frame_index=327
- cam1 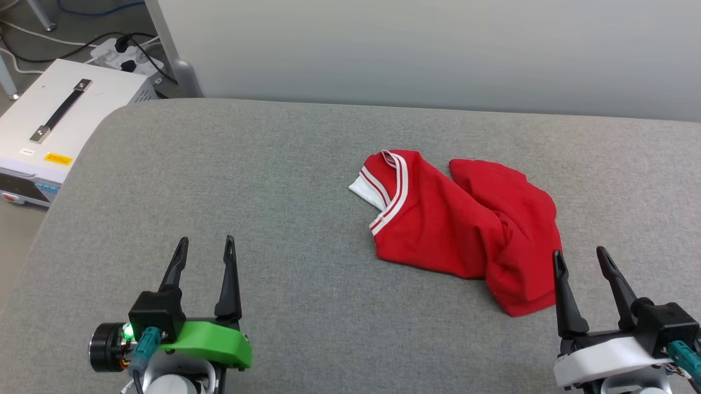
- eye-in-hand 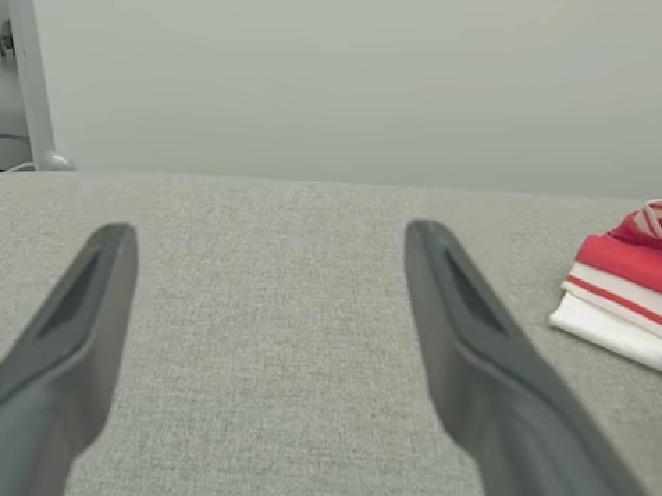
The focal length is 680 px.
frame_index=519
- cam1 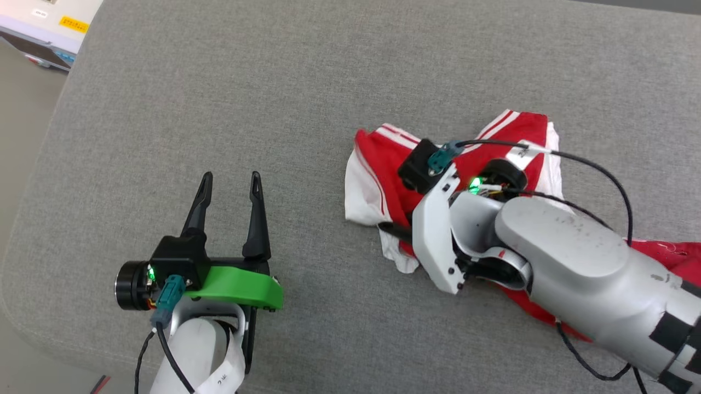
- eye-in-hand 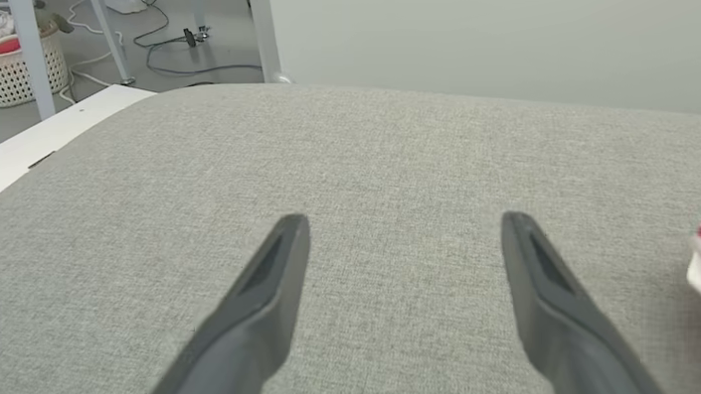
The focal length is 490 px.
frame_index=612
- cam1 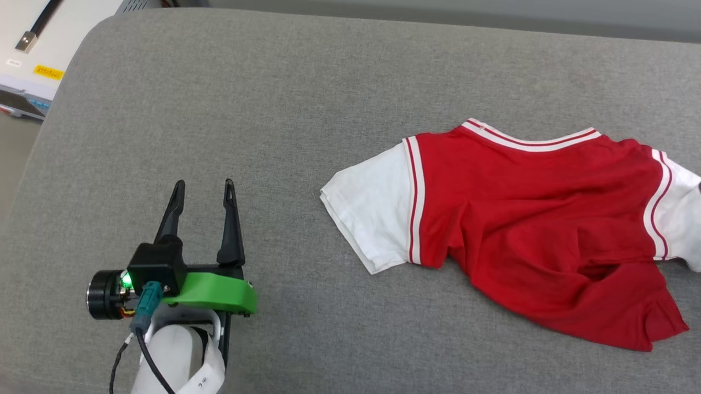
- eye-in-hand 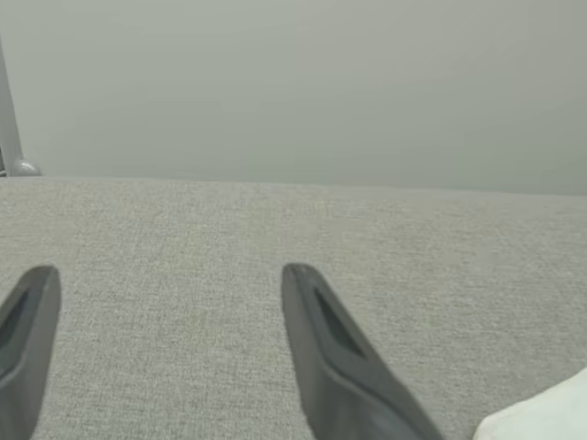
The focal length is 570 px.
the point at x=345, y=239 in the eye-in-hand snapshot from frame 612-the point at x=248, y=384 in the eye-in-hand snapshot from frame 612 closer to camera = The point at x=248, y=384 in the eye-in-hand snapshot from frame 612
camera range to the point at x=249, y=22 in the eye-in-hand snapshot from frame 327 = 640 millimeters
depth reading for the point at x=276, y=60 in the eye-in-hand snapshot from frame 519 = 696 millimeters
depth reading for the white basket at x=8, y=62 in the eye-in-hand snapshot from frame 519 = 1191 millimeters
